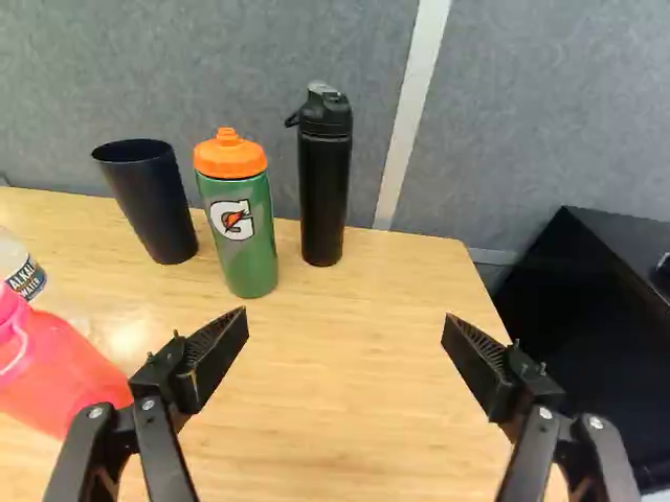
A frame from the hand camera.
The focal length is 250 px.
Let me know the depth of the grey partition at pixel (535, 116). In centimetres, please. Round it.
41

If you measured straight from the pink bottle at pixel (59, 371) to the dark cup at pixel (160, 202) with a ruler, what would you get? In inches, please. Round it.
9

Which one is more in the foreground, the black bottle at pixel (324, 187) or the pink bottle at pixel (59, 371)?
pink bottle

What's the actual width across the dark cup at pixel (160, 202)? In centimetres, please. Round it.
8

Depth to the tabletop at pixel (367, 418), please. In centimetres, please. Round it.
27

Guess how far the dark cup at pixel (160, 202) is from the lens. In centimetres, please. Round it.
33

